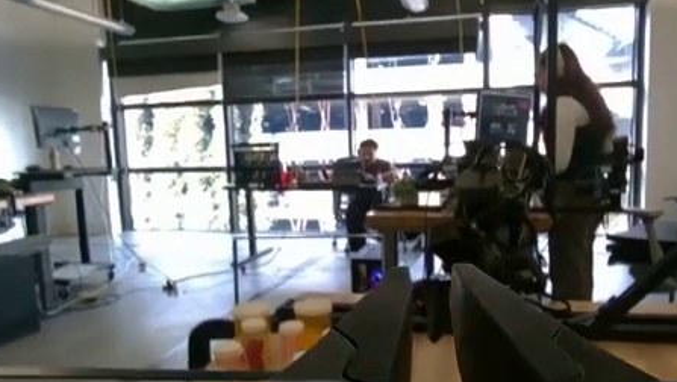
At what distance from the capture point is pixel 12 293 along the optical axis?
3.215 m

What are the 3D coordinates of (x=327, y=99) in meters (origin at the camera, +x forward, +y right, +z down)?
(4.774, -0.091, -0.879)

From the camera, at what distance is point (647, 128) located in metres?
3.643

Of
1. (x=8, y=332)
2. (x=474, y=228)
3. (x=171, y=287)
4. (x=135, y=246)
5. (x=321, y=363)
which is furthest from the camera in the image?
(x=135, y=246)

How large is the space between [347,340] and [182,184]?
519.9cm

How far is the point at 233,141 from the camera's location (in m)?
4.998

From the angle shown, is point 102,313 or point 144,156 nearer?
point 102,313

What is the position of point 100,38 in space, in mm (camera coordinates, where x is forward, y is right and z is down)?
(5293, -2431, -1564)

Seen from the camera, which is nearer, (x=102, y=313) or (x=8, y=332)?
(x=8, y=332)

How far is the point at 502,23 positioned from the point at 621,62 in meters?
1.092

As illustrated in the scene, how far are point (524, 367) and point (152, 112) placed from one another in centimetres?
546.6

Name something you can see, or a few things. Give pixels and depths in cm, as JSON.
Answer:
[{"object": "person", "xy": [571, 152], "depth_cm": 212.0}]

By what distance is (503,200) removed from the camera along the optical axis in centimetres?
63.6

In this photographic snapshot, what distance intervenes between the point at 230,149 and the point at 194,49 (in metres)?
1.258

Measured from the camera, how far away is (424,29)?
4601 mm

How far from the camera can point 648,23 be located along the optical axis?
12.013ft

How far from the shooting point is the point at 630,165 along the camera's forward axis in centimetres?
220.7

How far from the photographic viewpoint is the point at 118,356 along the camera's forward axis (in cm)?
278.5
